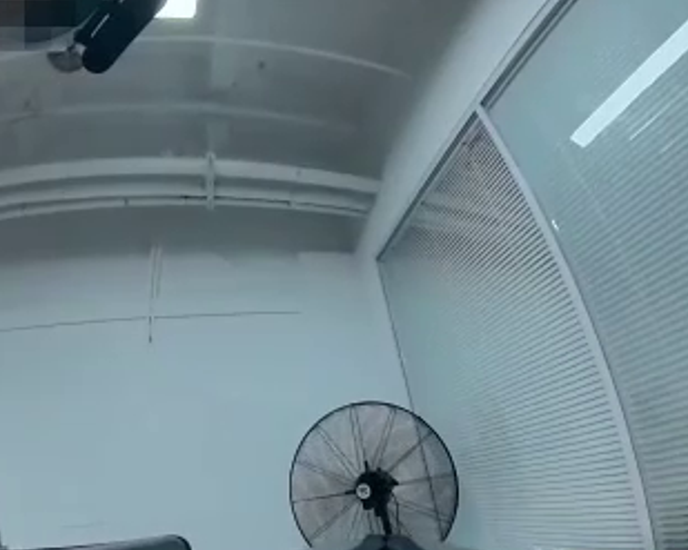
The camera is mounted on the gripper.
Point 399,435 is at a depth of 1.32 m.
Measured from the camera, point 199,152 sits behind point 406,87 by 0.42 m.
Along the camera's viewing axis, point 473,201 is 1.36 m out.
The camera sees point 350,397 at a depth of 1.81 m.
Along the camera's viewing axis, point 473,326 is 1.28 m out.
The range from the camera to point 317,401 is 1.76 m.
